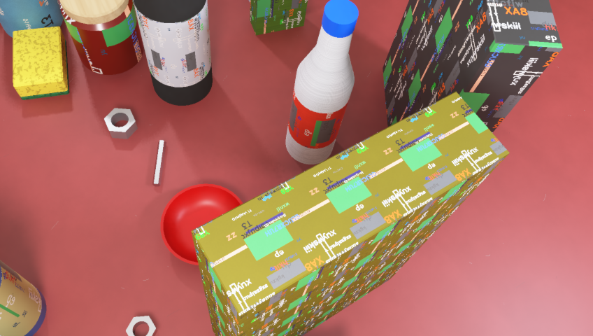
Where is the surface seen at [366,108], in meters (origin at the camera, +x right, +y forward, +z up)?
(0.092, 0.698, 0.078)

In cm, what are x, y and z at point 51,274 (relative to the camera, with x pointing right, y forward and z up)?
(-25.9, 56.1, -11.2)

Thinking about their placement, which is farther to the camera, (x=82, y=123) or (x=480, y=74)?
(x=82, y=123)

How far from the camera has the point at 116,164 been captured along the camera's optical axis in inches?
24.66

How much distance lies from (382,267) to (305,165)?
0.223 meters

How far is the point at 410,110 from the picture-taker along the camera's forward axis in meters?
0.591

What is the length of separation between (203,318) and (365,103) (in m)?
0.340

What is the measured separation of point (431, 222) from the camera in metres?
0.399

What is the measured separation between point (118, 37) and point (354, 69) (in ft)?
1.008

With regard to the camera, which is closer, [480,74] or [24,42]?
[480,74]

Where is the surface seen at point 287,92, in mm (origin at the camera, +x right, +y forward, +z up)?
(-12, 697, 99)

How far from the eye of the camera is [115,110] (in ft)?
2.099

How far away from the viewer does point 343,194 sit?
1.013 ft

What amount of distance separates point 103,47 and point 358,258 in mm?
442

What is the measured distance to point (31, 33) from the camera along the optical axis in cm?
66.2

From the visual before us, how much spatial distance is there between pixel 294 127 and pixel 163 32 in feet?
0.565

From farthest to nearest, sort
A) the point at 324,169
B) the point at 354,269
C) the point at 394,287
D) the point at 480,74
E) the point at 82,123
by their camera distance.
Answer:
the point at 82,123
the point at 394,287
the point at 480,74
the point at 354,269
the point at 324,169

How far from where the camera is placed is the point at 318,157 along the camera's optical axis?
64.0cm

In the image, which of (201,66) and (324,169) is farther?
(201,66)

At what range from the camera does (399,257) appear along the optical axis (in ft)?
1.532

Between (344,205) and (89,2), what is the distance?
441 millimetres

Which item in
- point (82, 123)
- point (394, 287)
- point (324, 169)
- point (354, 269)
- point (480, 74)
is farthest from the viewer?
point (82, 123)

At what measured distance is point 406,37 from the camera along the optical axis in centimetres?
62.2
